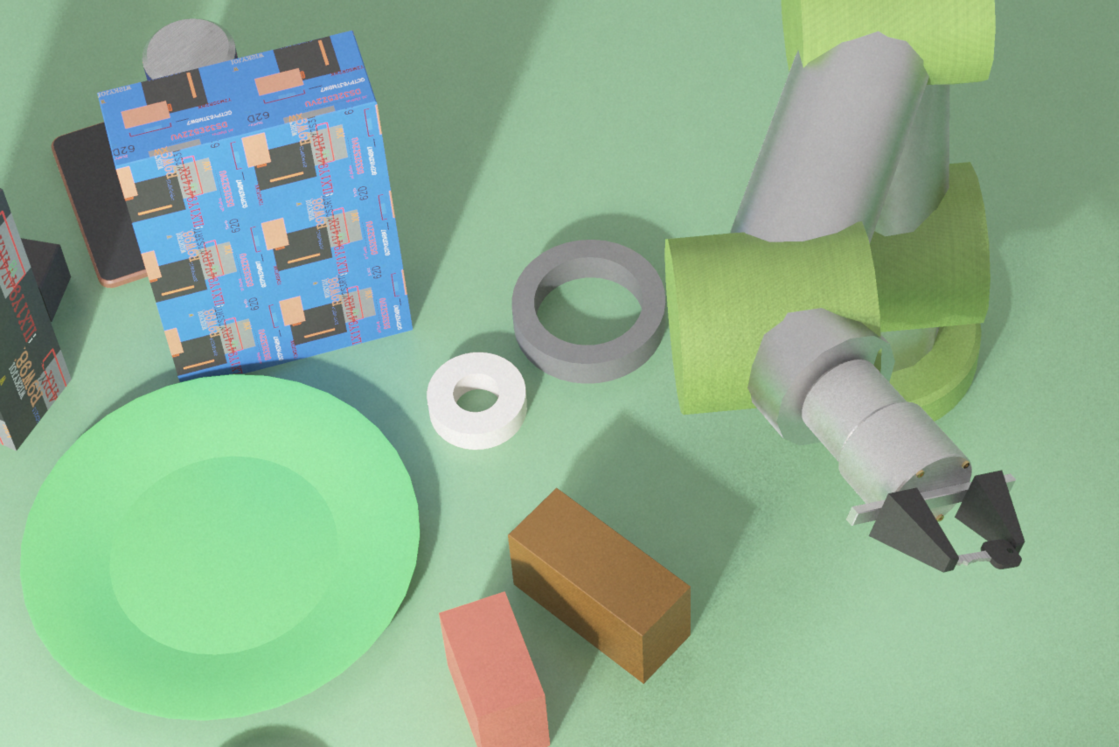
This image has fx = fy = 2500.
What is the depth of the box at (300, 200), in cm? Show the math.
Physical size ≈ 16.6 cm
Endpoints: (138, 241), (388, 179)
Size in pixels = √((388 − 138)² + (241 − 179)²) = 258 px
Distance from the camera = focal length × physical size / size in pixels = 2500 × 16.6 / 258 = 160.9 cm
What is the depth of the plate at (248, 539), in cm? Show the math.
Physical size ≈ 26.2 cm
Endpoints: (24, 598), (414, 496)
Size in pixels = √((414 − 24)² + (598 − 496)²) = 403 px
Distance from the camera = focal length × physical size / size in pixels = 2500 × 26.2 / 403 = 162.5 cm
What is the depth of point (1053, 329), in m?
1.736
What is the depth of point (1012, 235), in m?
1.784
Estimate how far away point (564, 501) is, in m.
1.598
